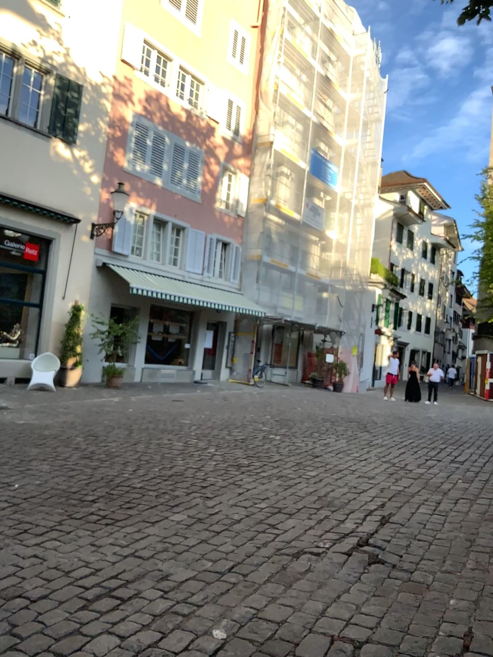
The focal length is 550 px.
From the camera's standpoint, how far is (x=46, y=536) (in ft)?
11.5

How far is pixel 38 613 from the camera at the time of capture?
254cm

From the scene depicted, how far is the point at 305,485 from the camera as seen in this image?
195 inches

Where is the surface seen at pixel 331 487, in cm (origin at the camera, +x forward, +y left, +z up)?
(489, -76, -148)

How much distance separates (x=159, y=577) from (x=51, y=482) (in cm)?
223

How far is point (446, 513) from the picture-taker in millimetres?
4227

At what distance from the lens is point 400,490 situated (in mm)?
4852

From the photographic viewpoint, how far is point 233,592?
279 centimetres

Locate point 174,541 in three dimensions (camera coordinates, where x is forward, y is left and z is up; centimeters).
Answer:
(349, 45, -140)

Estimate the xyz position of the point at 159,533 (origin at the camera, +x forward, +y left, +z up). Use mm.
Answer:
(3629, 569, -1402)

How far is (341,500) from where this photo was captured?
4.51 metres

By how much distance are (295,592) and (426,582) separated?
0.75m

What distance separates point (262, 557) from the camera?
3268 mm

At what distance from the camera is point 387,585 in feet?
9.60
